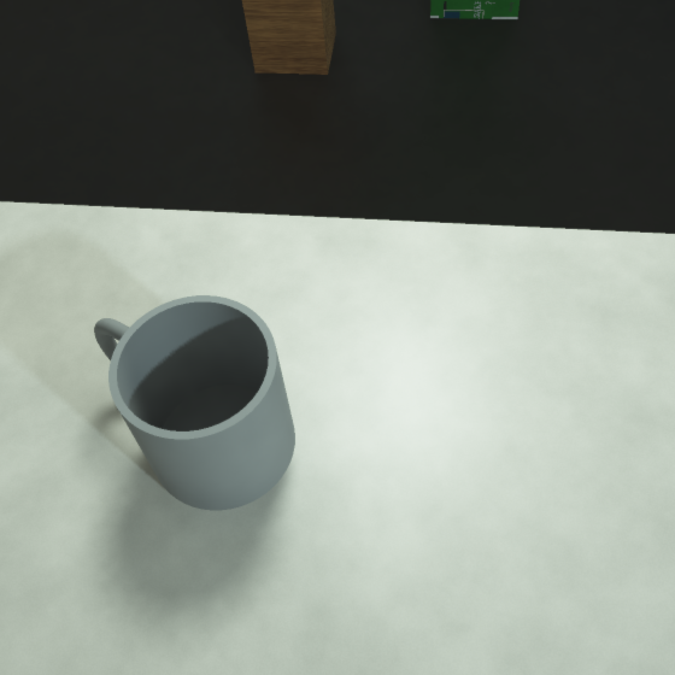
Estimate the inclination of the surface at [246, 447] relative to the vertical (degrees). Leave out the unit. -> 0
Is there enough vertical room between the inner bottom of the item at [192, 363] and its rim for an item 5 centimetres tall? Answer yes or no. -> yes
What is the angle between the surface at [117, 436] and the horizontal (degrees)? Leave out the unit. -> 0
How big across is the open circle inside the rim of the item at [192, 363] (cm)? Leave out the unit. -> 8
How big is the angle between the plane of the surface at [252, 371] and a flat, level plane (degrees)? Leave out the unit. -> 90
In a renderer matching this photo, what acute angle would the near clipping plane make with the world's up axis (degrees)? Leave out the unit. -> 56
